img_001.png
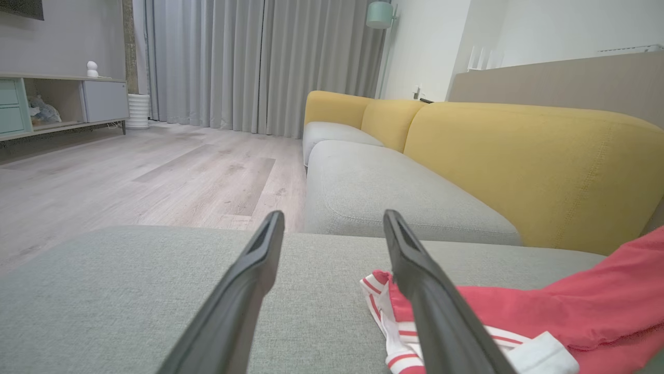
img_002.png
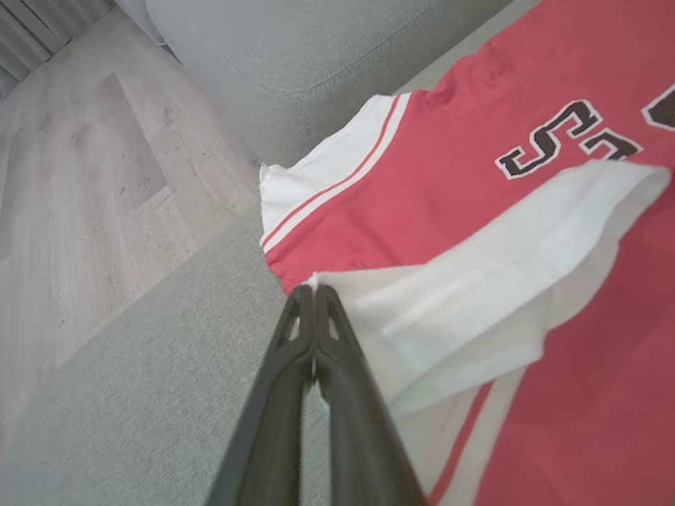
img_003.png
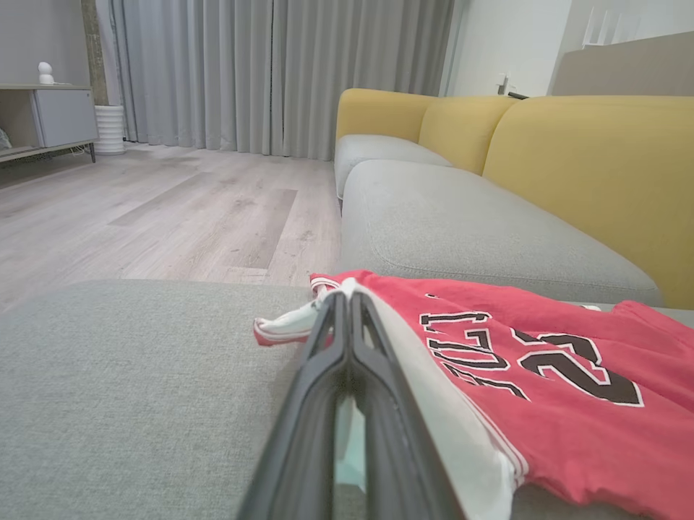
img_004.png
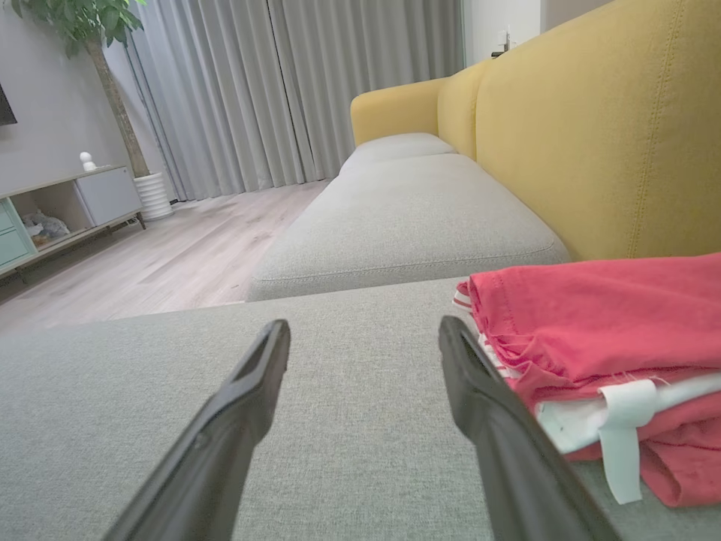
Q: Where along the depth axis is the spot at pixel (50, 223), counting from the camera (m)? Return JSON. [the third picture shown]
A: {"value_m": 1.43}
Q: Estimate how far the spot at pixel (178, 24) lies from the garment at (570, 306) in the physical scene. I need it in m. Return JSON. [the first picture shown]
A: {"value_m": 4.12}
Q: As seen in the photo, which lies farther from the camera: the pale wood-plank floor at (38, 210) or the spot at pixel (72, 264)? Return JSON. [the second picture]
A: {"value": "pale wood-plank floor at (38, 210)"}
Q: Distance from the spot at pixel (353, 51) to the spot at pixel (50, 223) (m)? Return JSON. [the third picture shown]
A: {"value_m": 2.83}
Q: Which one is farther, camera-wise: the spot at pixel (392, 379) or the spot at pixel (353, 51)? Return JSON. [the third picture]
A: {"value": "spot at pixel (353, 51)"}
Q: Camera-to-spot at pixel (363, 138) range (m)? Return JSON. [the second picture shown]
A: {"value_m": 0.27}
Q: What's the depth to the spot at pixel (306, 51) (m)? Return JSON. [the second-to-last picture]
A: {"value_m": 3.24}
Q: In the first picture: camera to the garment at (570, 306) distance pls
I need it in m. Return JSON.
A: {"value_m": 0.26}
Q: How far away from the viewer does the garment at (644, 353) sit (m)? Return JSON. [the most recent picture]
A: {"value_m": 0.18}
